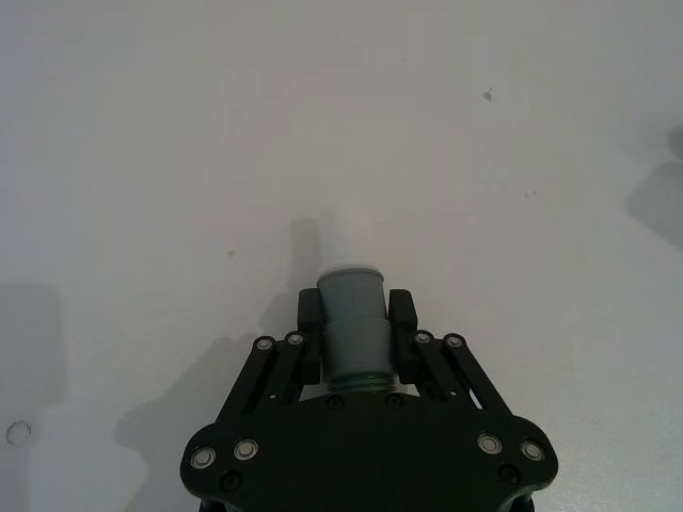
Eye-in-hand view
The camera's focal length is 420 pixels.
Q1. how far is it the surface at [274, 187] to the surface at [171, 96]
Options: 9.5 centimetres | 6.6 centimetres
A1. 6.6 centimetres

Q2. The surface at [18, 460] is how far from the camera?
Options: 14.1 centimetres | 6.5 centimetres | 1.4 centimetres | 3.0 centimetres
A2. 14.1 centimetres

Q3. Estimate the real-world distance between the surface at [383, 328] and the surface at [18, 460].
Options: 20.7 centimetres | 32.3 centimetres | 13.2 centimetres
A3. 13.2 centimetres

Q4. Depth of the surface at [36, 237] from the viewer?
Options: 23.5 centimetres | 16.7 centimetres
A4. 16.7 centimetres

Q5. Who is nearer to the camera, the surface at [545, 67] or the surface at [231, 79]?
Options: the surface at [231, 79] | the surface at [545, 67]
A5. the surface at [231, 79]

